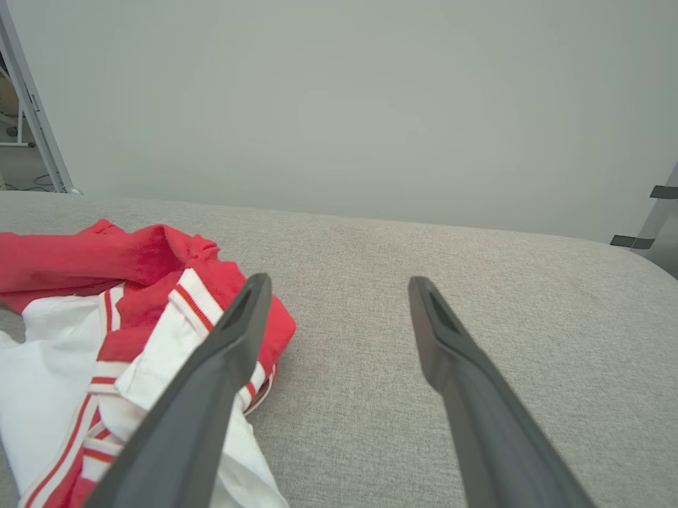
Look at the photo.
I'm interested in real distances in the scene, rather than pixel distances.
Please estimate how far the point at (0, 434) lies from the point at (119, 432). Reply in plain English.

Measured in 3D, the distance from the point at (0, 434) to the point at (119, 432) is 10.4 cm.

Of the point at (438, 82) and the point at (240, 444), which has the smaller depth? Reply in plain English.

Weighing the point at (438, 82) against the point at (240, 444) for camera distance, the nearer is the point at (240, 444).

garment visible? True or false?

true

